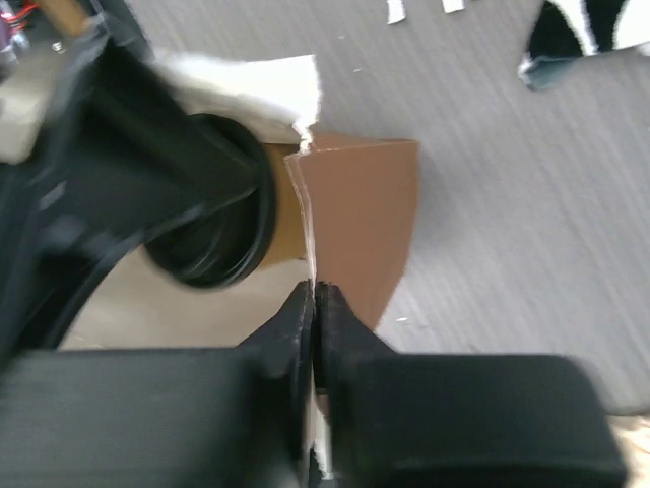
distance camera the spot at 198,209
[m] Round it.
0.14 metres

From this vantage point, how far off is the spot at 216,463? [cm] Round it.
3 centimetres

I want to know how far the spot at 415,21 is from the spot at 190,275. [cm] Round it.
32 centimetres

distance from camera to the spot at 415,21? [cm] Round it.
36 centimetres

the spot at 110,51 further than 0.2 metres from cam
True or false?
false

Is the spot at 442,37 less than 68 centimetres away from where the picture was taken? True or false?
true

